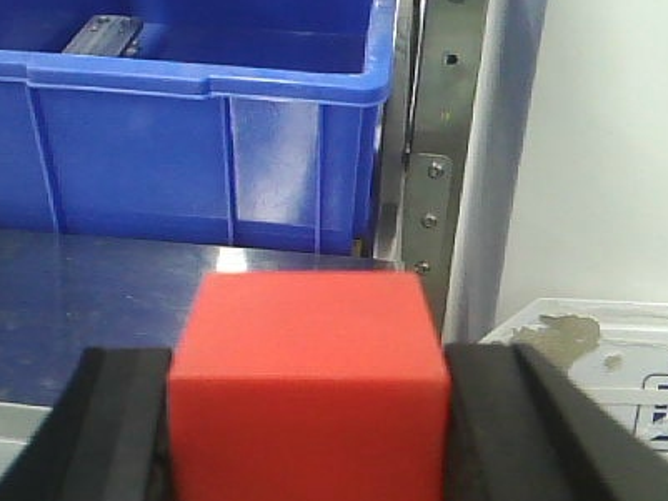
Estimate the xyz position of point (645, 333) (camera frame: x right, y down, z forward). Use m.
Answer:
(0.314, 0.083, 0.860)

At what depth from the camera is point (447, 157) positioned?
70.6 cm

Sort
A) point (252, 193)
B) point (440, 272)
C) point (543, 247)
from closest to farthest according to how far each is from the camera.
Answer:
point (252, 193) < point (440, 272) < point (543, 247)

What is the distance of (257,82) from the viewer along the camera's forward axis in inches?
20.56

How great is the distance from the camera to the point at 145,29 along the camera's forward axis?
37.88 inches

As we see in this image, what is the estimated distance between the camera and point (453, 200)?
0.72 m

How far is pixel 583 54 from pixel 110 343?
0.49m

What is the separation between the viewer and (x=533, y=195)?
815 mm

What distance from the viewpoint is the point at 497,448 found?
8.8 centimetres

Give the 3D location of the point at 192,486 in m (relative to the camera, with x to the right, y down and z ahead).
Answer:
(-0.016, 0.027, 0.097)

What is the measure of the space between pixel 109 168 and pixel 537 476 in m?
0.54

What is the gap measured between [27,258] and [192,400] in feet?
1.72

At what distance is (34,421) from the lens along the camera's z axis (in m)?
0.43

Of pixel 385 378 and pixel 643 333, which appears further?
pixel 643 333

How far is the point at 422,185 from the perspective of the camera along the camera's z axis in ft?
2.35

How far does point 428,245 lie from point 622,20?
0.26 metres

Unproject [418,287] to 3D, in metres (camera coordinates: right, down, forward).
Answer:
(0.012, 0.005, 0.116)

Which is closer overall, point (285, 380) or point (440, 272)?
point (285, 380)

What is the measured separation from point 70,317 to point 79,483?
46.2 cm

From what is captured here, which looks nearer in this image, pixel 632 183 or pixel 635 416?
pixel 632 183

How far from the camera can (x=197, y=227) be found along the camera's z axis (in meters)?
0.61

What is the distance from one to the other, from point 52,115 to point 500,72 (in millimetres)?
498

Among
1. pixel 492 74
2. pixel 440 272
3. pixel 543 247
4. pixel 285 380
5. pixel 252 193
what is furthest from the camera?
pixel 492 74
